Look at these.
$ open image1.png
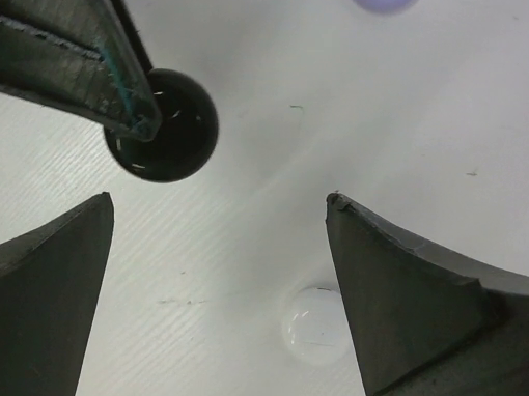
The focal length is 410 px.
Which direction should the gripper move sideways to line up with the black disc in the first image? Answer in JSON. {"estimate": "left"}
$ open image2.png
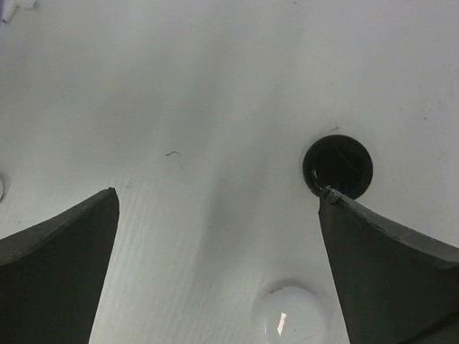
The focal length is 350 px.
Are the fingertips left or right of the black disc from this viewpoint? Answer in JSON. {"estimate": "left"}
